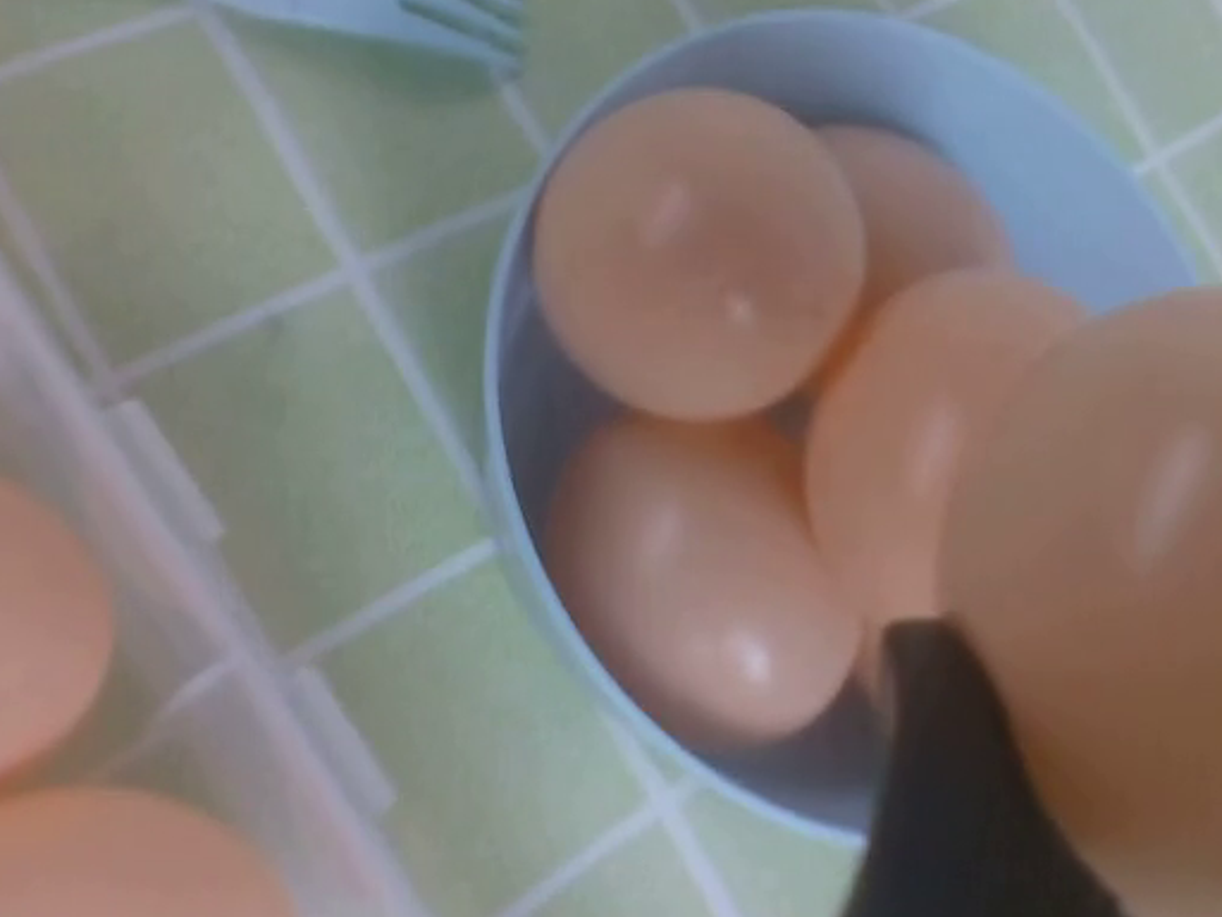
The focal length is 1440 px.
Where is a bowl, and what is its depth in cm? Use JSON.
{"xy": [1087, 230], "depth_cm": 23.6}
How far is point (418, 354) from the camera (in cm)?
23.1
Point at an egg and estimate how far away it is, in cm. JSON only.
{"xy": [698, 237], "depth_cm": 17.6}
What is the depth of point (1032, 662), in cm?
10.5
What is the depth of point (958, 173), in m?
0.228
